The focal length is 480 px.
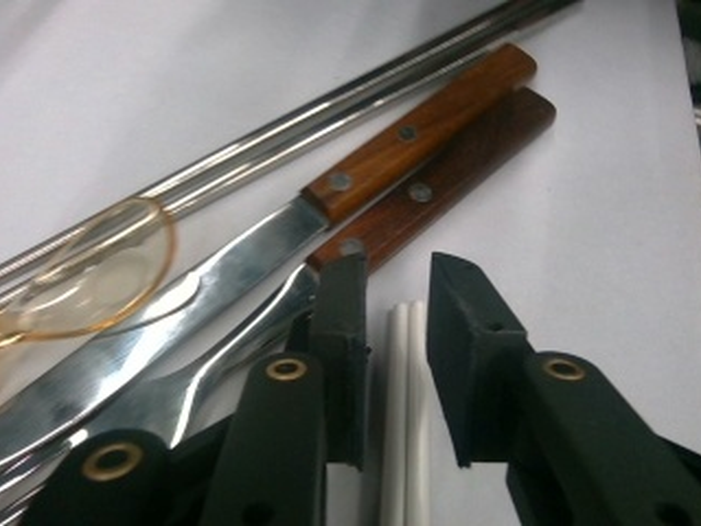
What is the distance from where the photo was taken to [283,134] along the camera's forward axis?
149 mm

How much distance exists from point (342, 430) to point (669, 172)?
149mm

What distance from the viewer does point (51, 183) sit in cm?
13.6

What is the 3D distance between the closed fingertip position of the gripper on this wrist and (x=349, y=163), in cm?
4.3

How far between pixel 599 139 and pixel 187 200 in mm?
137

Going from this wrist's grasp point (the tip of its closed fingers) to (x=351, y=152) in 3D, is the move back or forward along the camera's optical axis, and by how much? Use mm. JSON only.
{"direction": "forward", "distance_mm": 38}

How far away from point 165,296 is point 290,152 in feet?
0.192

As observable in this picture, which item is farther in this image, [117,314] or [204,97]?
[204,97]

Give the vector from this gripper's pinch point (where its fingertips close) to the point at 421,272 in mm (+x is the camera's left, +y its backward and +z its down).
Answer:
(-8, -20, -4)

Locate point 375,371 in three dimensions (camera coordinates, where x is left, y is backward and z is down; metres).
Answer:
(-0.006, -0.119, 0.027)

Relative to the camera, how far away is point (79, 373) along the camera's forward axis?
0.351 feet

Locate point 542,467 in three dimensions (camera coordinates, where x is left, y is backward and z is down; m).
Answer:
(-0.024, -0.058, 0.025)

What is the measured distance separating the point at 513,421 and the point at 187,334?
77mm

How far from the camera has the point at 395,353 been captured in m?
0.120

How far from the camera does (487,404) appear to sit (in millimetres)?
67

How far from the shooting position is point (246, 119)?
153 mm

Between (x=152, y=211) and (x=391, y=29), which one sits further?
(x=391, y=29)

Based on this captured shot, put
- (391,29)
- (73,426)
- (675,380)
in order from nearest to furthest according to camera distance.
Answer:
1. (73,426)
2. (675,380)
3. (391,29)

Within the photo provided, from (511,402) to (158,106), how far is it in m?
0.140

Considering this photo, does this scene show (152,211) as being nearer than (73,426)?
No

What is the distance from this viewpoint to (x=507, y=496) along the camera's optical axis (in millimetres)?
107

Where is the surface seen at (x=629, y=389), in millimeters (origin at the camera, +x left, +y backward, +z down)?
(-72, -121, 33)

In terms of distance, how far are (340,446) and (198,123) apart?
11.8 cm

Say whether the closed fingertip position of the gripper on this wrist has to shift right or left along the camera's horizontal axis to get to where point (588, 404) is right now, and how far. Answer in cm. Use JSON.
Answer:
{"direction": "right", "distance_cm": 1.7}

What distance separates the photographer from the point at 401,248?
0.443 ft

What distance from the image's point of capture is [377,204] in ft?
0.425

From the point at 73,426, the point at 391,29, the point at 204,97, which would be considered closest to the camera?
the point at 73,426
